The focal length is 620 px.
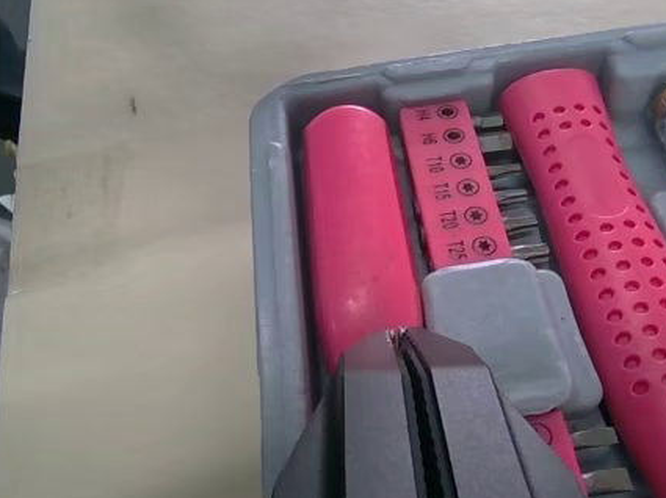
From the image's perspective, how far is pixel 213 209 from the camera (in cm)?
15.8

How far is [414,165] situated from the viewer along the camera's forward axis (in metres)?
0.139

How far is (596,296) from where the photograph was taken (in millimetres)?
115

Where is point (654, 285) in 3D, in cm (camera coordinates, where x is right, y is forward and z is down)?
(6.0, 11.3, 0.7)

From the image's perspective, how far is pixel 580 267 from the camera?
119 millimetres

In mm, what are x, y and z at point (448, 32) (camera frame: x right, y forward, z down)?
(35, 187, -64)

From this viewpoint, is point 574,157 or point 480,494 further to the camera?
point 574,157

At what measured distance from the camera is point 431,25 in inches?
7.47

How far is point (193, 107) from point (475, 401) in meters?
0.137

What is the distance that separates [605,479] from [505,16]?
0.140 m

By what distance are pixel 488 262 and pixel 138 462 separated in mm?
80

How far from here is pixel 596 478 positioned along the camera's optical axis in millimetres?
101

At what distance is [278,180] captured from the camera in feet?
0.436

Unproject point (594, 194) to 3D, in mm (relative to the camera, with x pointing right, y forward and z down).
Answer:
(54, 126, -11)

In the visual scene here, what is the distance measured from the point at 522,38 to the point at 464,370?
135 millimetres

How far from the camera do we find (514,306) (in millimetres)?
113

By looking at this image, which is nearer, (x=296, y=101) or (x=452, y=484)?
(x=452, y=484)

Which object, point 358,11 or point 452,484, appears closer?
point 452,484

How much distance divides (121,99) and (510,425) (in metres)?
0.157

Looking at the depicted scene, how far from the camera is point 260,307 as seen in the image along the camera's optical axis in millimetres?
118

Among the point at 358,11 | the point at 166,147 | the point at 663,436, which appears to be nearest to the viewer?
the point at 663,436

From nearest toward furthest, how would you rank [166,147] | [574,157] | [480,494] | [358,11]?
[480,494] → [574,157] → [166,147] → [358,11]

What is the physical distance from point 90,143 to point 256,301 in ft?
0.289
